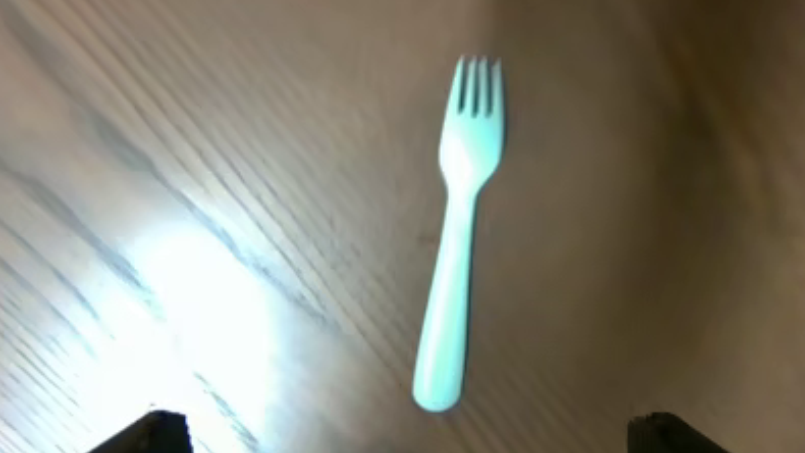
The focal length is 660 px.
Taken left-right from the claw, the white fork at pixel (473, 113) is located 0.031 m to the right.
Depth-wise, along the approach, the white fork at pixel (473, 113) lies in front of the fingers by 0.203 m.
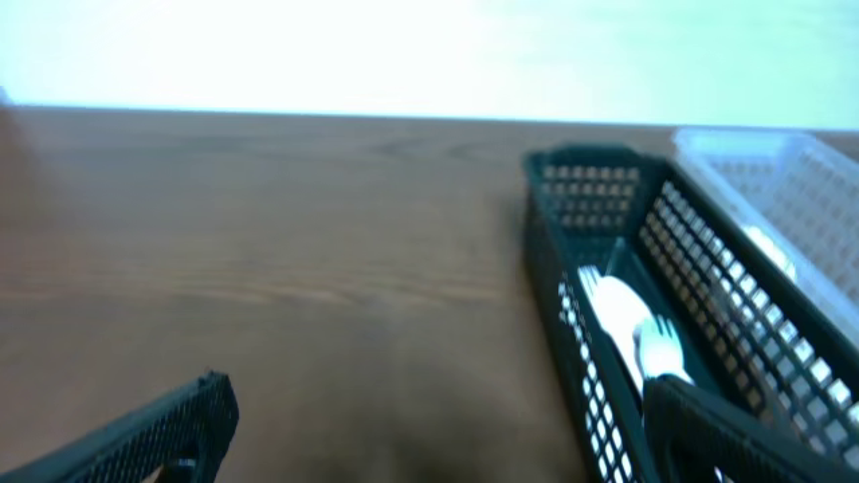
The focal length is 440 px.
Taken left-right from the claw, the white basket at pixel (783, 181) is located 0.320 m to the right.
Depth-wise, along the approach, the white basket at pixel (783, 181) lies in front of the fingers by 0.309 m.
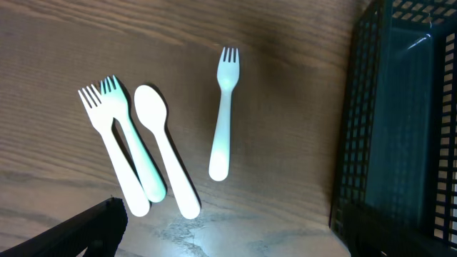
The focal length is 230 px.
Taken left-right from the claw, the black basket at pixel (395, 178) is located 0.193 m to the right.
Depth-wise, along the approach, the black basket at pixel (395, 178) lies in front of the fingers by 0.144 m.
